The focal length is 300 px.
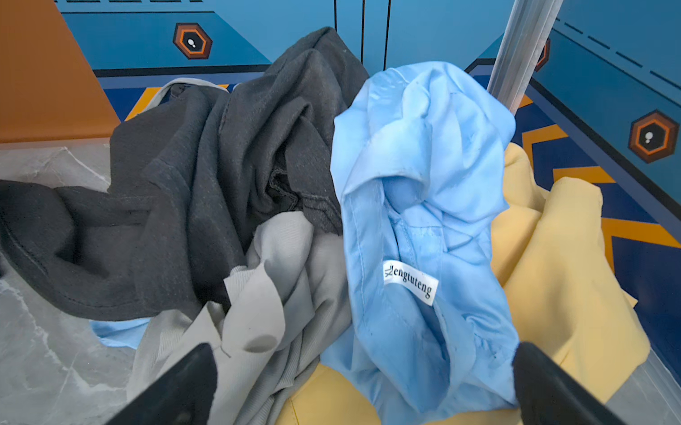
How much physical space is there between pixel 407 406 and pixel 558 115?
398 millimetres

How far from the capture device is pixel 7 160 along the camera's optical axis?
41.7 cm

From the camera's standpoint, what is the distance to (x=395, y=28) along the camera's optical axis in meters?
0.400

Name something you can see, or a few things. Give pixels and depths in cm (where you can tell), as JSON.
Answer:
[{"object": "dark charcoal garment", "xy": [176, 205], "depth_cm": 17.5}, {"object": "cloth", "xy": [279, 293]}, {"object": "light blue shirt", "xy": [418, 205]}]

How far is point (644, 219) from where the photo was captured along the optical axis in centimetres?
28.4

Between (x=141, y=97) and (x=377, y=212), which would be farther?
(x=141, y=97)

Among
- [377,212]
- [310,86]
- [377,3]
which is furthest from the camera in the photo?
[377,3]

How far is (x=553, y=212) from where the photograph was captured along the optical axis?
25.6 centimetres

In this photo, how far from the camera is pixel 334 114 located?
233 mm

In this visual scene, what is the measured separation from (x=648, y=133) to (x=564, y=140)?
0.104m

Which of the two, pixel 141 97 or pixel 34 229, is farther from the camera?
pixel 141 97

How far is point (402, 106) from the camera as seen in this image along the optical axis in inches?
6.88

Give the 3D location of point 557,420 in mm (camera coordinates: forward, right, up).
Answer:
(75, 54, -48)

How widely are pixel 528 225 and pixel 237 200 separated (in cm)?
24.6

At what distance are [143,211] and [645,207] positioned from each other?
20.01 inches

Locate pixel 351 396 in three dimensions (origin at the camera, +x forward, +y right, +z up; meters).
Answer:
(0.217, 0.009, -0.116)

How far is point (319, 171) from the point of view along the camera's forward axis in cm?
21.0

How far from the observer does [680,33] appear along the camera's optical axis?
9.15 inches
